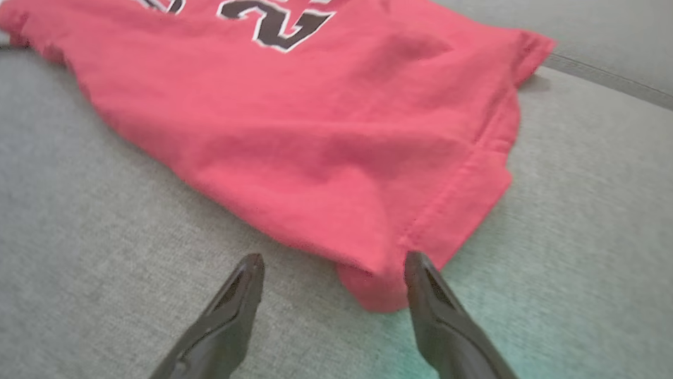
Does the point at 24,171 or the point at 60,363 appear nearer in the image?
the point at 60,363

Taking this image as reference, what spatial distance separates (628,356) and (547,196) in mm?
72

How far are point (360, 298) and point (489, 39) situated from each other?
18.6 centimetres

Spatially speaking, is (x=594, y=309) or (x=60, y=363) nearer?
(x=60, y=363)

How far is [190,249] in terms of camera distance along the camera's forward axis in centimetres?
12.1

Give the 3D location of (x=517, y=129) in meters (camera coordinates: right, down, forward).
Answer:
(0.095, -0.031, 0.190)

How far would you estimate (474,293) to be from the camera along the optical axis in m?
0.119

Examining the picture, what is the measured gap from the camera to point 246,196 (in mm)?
121

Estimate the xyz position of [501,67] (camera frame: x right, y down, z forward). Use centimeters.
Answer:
(9.2, -6.7, 20.4)

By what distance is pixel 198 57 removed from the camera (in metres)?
0.196

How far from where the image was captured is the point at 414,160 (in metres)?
0.141

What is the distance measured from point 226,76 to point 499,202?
0.472 feet

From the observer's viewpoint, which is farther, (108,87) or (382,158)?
(108,87)

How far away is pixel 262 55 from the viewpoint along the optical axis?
0.201m

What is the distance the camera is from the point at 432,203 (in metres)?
0.136

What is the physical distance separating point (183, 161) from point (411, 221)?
0.289 feet

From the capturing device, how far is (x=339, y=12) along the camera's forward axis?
21.7 centimetres

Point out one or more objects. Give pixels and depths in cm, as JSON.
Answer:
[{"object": "garment", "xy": [327, 128], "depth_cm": 13.5}]
